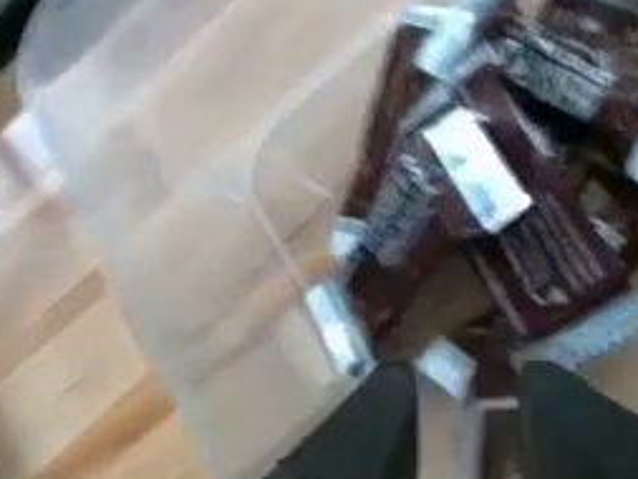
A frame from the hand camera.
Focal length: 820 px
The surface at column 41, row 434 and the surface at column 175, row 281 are 2.6 in apart.
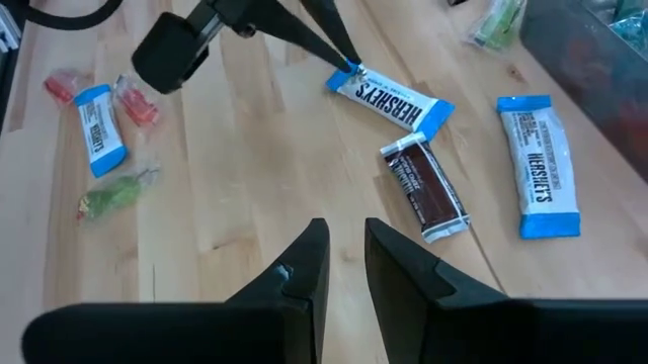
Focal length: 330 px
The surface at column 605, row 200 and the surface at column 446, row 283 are 7.7 in apart.
